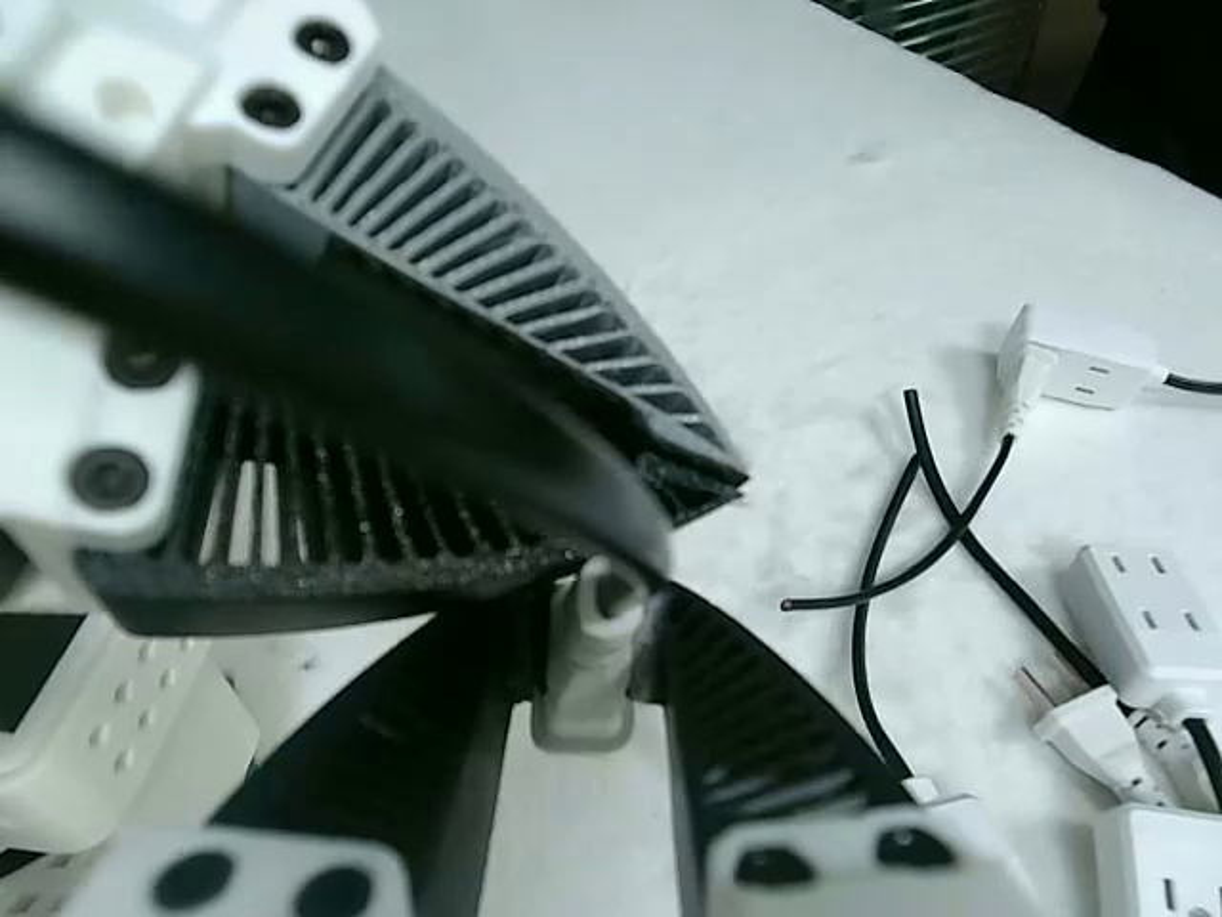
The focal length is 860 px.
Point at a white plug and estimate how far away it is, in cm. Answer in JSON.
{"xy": [581, 688], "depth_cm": 12.5}
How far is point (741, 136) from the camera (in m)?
0.471
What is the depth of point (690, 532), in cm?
29.4
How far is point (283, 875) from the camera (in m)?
0.070
